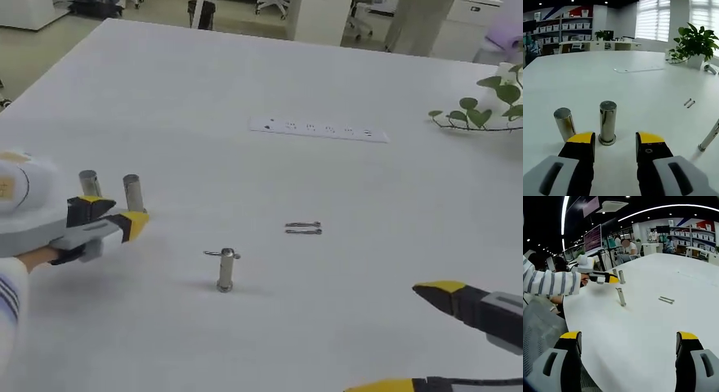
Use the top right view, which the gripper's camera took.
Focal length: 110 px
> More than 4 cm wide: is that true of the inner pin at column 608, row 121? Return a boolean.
False
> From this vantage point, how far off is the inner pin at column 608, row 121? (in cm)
About 12.4 cm
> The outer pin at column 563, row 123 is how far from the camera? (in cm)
About 10.0 cm
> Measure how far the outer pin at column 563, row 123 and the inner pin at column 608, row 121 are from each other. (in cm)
About 5.1 cm
